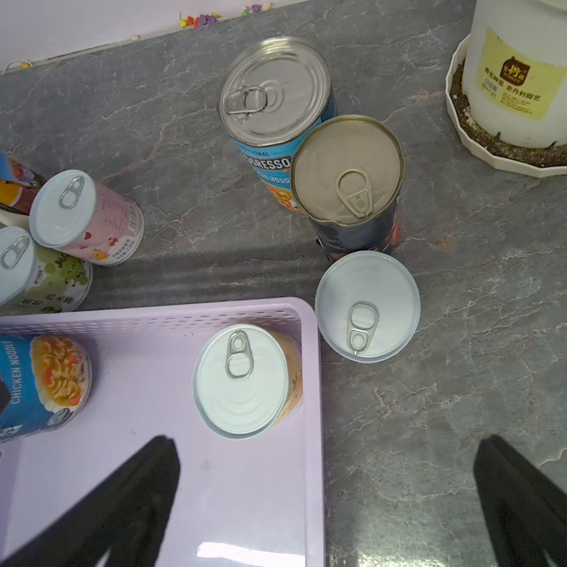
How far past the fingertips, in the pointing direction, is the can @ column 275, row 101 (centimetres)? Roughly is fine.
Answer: 19
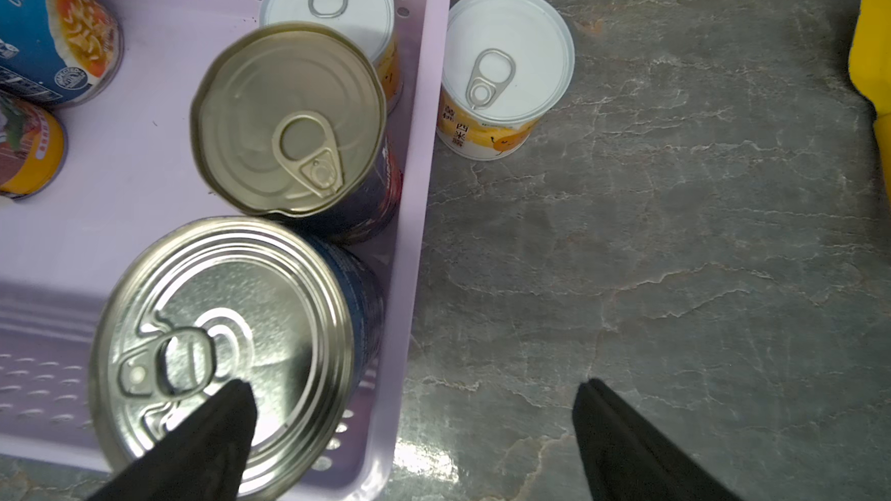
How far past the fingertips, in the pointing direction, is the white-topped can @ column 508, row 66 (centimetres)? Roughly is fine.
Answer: 14
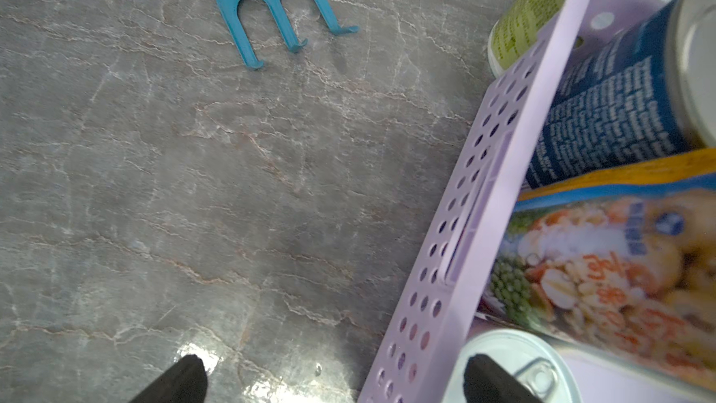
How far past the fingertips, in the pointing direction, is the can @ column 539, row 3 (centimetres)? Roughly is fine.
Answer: 15
